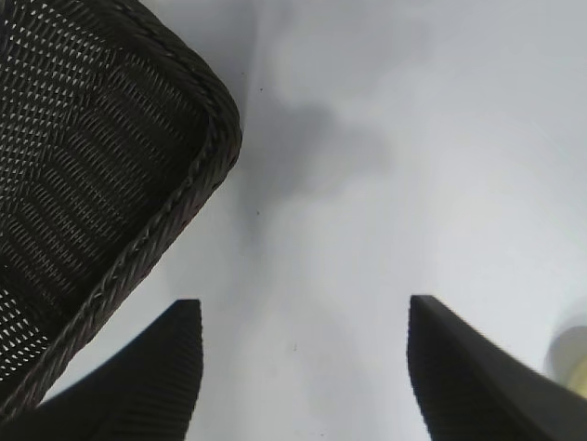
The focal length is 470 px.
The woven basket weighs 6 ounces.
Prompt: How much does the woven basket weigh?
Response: The woven basket weighs 6 ounces.

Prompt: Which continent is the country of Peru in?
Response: Peru is in South America.

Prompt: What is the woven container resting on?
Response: The basket is resting on a pale, smooth surface.

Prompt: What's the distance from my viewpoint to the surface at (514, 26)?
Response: 284 millimetres

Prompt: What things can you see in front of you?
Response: I can see a dark woven basket, a pale flat surface, my two dark gripper fingers and part of a rounded pale yellowish thing at the right edge.

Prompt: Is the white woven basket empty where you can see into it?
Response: The basket is dark brown, not white.

